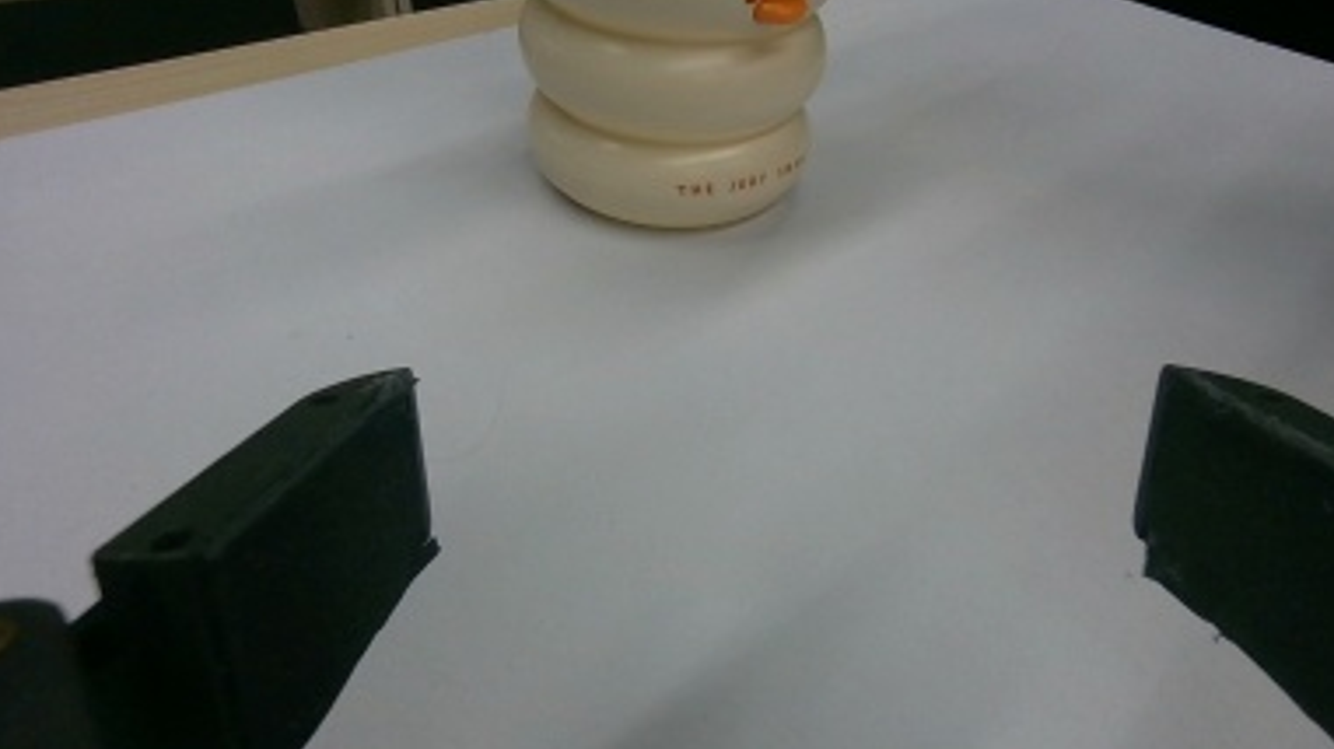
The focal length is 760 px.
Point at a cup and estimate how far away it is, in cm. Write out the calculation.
Pixel: (681, 78)
Opposite edges: (530, 75), (821, 75)
Size in pixels = 821 − 530 = 291 px
Real size ≈ 9.3 cm
Distance = focal length × real size ÷ size in pixels = 760 × 9.3 ÷ 291 = 24.3 cm
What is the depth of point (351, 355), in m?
0.214
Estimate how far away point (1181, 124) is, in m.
0.366
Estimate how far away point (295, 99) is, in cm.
32.0
